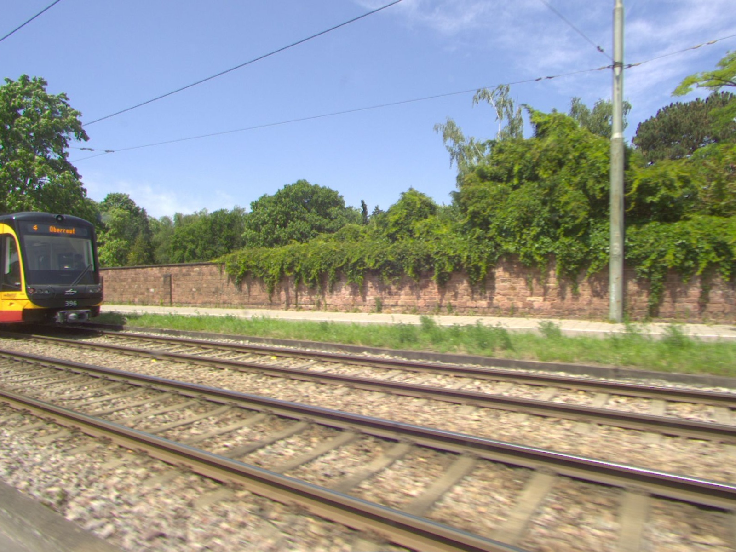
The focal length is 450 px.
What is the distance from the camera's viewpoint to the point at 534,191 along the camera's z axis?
13712mm

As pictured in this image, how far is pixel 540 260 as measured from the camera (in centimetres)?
1336

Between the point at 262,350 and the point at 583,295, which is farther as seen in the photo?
the point at 583,295

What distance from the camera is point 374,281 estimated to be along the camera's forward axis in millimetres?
16690

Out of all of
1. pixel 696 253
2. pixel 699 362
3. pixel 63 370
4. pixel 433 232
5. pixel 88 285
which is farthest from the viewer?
pixel 433 232

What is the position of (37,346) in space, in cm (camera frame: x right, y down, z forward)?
(-823, 169, 1157)

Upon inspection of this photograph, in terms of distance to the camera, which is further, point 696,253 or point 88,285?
point 88,285

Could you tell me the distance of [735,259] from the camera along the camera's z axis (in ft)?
35.7

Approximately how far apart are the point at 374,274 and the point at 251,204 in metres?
63.1

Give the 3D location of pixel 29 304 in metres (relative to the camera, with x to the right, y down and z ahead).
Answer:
(-9.20, 0.74, 12.66)

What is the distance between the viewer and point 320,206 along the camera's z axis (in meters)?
78.1

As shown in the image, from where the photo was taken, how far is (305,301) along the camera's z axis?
18391 millimetres

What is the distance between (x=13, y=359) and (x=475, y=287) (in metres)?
12.1

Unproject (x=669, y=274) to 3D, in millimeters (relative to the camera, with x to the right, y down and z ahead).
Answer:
(8064, -25, 11800)

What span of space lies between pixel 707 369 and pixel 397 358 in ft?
16.3

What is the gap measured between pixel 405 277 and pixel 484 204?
12.1 ft

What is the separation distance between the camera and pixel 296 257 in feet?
59.9

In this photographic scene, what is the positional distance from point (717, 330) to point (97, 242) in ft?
58.7

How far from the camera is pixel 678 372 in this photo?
637 centimetres

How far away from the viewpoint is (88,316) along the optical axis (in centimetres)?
1322

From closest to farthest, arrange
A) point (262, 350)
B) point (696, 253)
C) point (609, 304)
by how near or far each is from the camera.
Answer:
point (262, 350), point (696, 253), point (609, 304)

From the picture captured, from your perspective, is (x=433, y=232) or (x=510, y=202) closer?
(x=510, y=202)

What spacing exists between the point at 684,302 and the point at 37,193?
128ft
